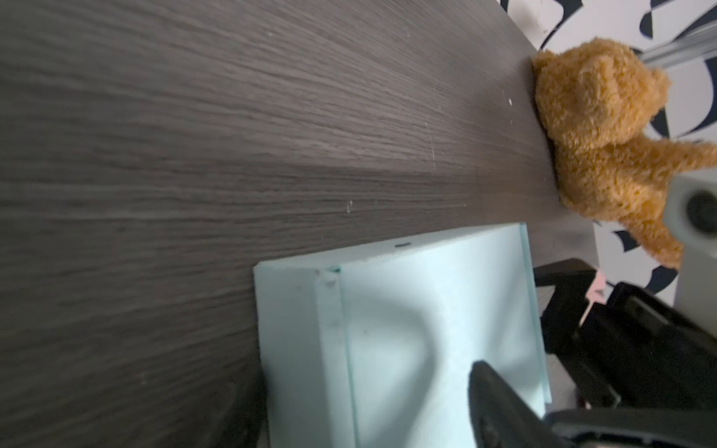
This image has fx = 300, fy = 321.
### Of pixel (453, 58) and pixel (346, 196), which is a longer way from the camera? Tell me briefly.
Pixel (453, 58) is deeper.

### Please compare pixel (579, 319) and pixel (167, 384) and say which is nearer to the camera. Tell me briefly.
Pixel (167, 384) sits closer.

### Along the viewing direction, how far away is pixel (525, 338), in centimeters? Tell me briefly.
Its depth is about 16.1 centimeters.

